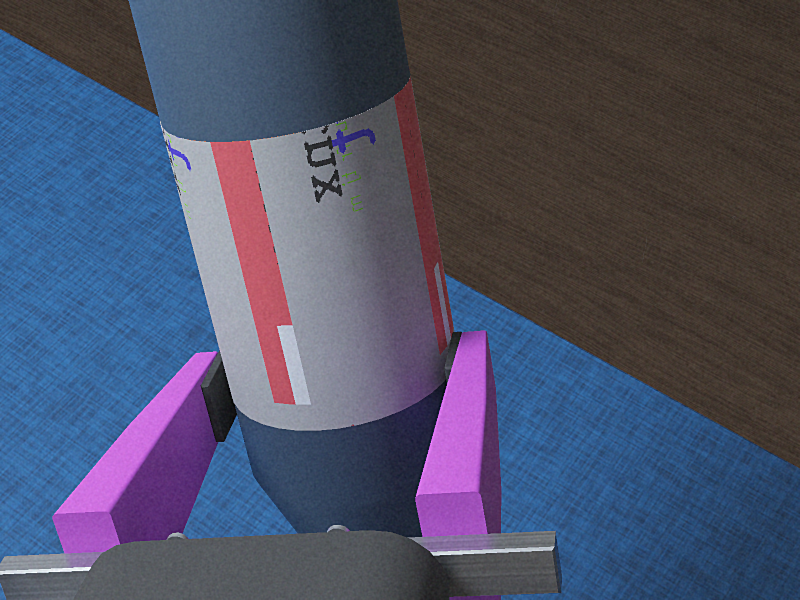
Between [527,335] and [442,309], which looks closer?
[442,309]

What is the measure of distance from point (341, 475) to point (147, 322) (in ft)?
0.94

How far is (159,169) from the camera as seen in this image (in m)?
0.65

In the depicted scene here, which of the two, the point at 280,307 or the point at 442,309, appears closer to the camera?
the point at 280,307

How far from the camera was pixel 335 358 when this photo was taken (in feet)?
1.02

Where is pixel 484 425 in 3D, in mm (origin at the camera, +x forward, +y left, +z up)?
(287, -18, -27)

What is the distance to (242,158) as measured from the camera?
290mm

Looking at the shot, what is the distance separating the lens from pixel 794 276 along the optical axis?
1.62 meters

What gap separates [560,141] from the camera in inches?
68.82

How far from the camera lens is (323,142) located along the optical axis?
0.29 metres

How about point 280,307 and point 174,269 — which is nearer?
point 280,307

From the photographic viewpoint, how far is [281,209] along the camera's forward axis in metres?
0.29

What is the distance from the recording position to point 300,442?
1.063 feet

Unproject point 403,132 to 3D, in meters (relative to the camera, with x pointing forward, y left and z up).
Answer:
(0.304, -0.001, 0.038)

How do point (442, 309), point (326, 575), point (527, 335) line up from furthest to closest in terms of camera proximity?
point (527, 335) > point (442, 309) > point (326, 575)

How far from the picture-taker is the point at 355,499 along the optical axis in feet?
1.08

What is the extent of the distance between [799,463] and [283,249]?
1.27 metres

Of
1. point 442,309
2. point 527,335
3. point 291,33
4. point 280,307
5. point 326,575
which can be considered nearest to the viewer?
point 326,575

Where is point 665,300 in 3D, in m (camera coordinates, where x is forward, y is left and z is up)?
(1.593, -0.319, -0.001)

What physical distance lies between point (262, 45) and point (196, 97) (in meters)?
0.02

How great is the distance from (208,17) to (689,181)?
58.77 inches

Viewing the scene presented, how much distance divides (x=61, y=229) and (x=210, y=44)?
1.197 feet

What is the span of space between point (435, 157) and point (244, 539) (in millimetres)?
1487
